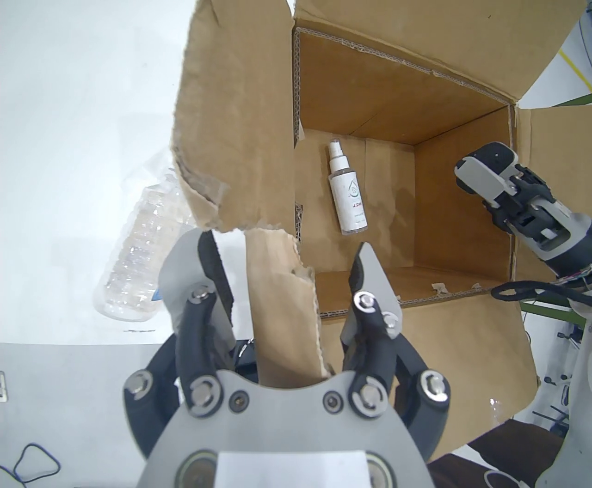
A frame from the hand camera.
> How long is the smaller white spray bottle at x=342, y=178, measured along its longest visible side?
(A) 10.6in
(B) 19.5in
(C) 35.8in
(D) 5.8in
D
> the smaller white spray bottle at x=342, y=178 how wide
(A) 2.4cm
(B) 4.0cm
B
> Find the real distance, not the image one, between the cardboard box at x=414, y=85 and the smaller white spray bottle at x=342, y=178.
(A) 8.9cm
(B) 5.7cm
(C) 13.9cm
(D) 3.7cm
C
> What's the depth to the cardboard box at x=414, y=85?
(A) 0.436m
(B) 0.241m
B
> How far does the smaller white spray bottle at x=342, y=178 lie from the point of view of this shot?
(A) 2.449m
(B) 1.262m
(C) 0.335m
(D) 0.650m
C
